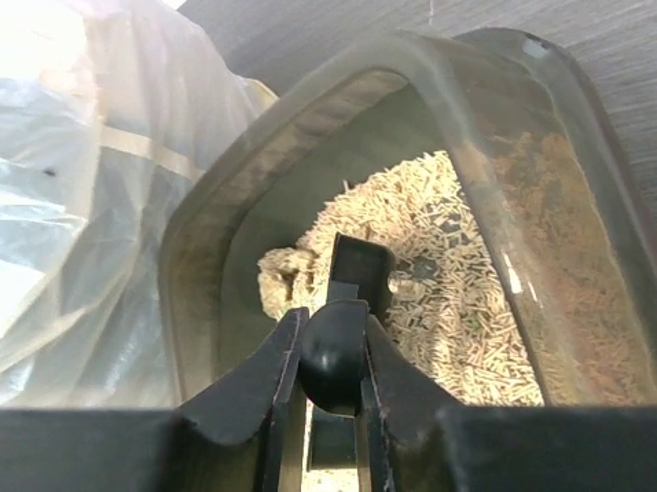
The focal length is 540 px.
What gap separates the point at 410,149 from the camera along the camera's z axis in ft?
0.976

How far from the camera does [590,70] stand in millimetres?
249

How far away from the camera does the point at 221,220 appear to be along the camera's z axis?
1.059ft

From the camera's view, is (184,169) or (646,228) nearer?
(646,228)

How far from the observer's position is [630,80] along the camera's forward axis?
0.766 feet

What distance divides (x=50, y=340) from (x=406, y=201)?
0.198 metres

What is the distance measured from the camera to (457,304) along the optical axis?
0.896 feet

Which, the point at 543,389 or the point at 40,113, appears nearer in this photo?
the point at 543,389

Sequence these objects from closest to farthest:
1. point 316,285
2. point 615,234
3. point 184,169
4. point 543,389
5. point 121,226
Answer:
1. point 543,389
2. point 615,234
3. point 121,226
4. point 184,169
5. point 316,285

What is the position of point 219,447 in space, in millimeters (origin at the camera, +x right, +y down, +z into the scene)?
(-9, 16, 42)

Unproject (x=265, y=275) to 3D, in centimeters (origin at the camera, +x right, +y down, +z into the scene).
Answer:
(-4.0, 1.9, 34.7)

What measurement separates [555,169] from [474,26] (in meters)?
0.170

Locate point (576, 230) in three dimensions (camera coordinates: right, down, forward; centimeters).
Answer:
(7.5, -0.5, 16.1)

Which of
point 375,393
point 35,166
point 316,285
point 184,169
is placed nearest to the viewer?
point 375,393

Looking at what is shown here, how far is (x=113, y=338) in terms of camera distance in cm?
30.5

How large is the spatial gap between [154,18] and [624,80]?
0.774ft

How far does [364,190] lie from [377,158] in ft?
0.079

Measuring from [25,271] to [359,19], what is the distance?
0.288 m

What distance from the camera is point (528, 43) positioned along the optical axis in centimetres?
20.3

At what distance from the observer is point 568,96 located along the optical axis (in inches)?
7.30

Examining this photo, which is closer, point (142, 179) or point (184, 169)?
point (142, 179)

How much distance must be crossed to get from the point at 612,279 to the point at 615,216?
0.021m

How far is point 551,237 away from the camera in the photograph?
154mm
